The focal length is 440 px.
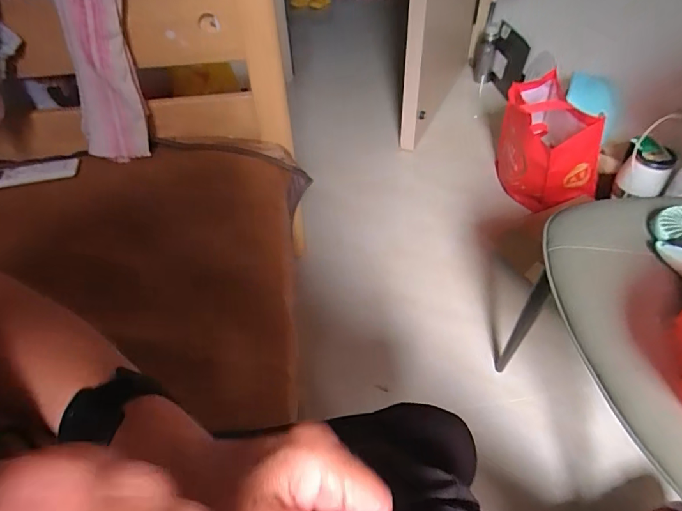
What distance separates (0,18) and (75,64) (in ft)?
0.45

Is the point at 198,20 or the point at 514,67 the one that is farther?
the point at 514,67

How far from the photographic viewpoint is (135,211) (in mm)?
765

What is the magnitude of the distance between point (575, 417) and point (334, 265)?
59.4cm

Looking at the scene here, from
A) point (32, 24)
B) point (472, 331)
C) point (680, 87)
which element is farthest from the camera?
point (680, 87)

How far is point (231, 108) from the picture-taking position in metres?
0.87

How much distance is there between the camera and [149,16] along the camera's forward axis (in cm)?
74.1

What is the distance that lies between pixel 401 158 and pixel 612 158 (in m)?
0.63

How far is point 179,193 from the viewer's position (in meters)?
0.78

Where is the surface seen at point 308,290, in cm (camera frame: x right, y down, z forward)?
(-7.7, 8.1, 102.2)

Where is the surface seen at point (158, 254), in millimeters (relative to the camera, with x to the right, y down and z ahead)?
(-297, -2, 713)

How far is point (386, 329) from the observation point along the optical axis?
38.65 inches

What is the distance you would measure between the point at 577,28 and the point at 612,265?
1.06 m

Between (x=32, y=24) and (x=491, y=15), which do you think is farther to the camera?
(x=491, y=15)

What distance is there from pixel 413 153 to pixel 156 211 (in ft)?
3.12

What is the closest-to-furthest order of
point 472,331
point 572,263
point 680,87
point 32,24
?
point 572,263, point 32,24, point 472,331, point 680,87

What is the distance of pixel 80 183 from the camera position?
802 mm

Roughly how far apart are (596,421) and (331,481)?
77.5cm

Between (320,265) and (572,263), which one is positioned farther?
(320,265)

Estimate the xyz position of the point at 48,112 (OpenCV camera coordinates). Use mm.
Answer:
(-561, -275, 838)

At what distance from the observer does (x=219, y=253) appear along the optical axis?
0.70 meters

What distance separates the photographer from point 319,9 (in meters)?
2.57

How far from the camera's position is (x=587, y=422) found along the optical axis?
787 millimetres
